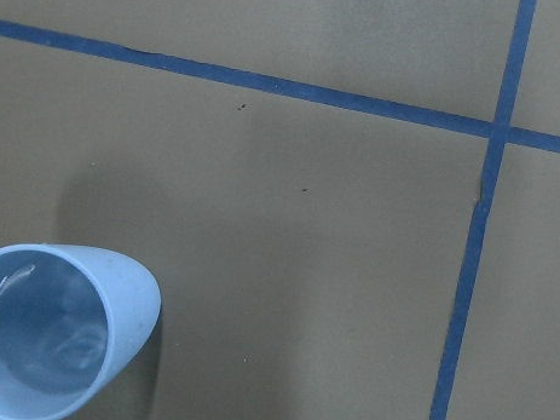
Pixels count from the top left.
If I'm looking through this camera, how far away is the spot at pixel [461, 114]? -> ~0.338 m.
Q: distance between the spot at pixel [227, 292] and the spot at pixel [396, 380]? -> ~0.117 m.
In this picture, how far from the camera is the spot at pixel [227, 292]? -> ~0.352 m.
